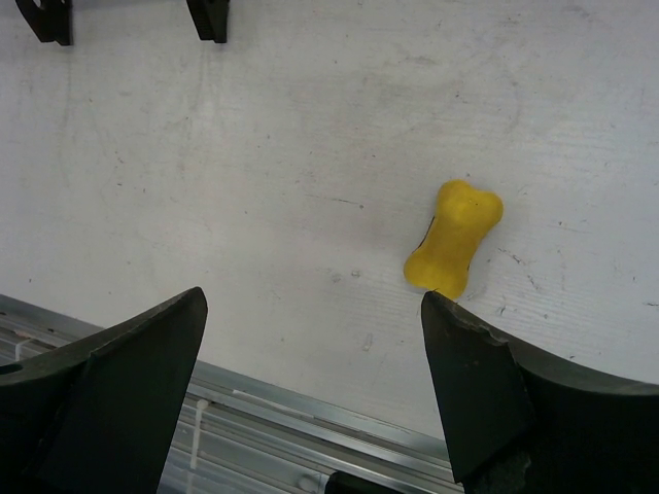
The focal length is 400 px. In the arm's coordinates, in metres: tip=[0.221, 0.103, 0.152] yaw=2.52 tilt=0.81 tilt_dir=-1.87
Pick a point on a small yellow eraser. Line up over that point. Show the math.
Small yellow eraser: pixel (467, 211)
Where the gripper would land: (384, 252)
Gap right in the image ≈ 0.054 m
Gap up in the image ≈ 0.030 m
Image right, in the arm's axes = (cos(yaw), sin(yaw)) = (cos(2.52), sin(2.52)) = (-0.813, 0.582)
Image up, in the arm's axes = (-sin(yaw), cos(yaw)) = (-0.582, -0.813)
Move = gap right × image right + gap up × image up = 0.054 × (-0.813, 0.582) + 0.030 × (-0.582, -0.813) = (-0.061, 0.007) m
Target = tip + move = (0.221, 0.103) + (-0.061, 0.007) = (0.160, 0.110) m
Length of the move = √((-0.061)² + 0.007²) = 0.061 m
Already lined up (within 0.02 m)? 0.061 ≥ 0.02, so no
